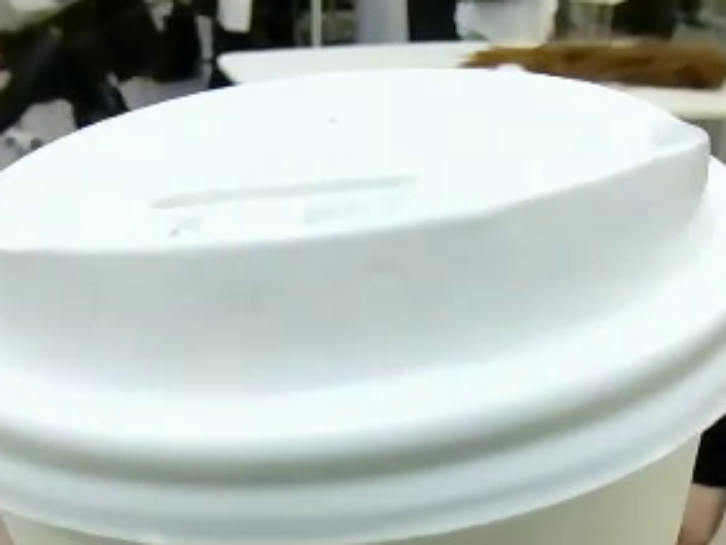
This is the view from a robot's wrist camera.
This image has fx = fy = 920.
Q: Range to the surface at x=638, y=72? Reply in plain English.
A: Roughly 1.99 m.
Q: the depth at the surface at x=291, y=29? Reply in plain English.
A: It's 4.70 m away.
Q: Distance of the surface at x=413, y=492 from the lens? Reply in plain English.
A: Somewhere near 0.06 m.
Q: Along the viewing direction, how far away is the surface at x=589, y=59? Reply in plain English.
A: 2.01 m, roughly.
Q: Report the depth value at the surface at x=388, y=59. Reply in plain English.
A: Estimated at 2.05 m.
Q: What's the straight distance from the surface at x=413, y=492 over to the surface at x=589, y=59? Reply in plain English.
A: ~2.07 m
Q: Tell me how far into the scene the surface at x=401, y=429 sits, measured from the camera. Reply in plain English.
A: It's 0.06 m away.
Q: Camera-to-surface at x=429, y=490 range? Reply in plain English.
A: Its depth is about 0.06 m.
